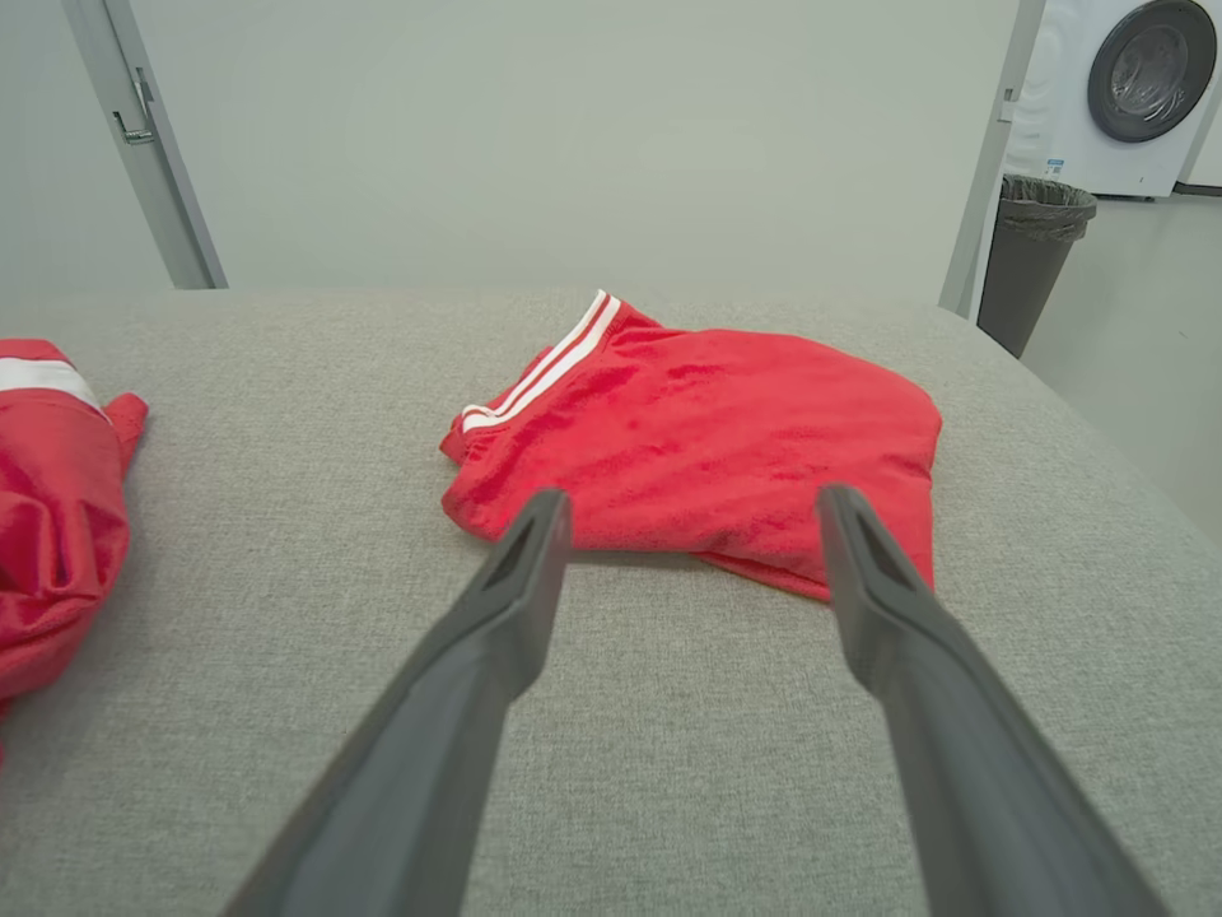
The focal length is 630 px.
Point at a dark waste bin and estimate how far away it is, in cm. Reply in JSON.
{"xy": [1048, 212], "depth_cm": 114.3}
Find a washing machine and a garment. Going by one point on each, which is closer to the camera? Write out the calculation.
Washing machine: at (1133, 59), depth ~ 214.0 cm
Garment: at (691, 428), depth ~ 27.7 cm
Comparison: 27.7 < 214.0
Closer to the camera: garment
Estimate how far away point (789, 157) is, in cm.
70.3
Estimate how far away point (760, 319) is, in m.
0.45
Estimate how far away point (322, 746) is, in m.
0.19
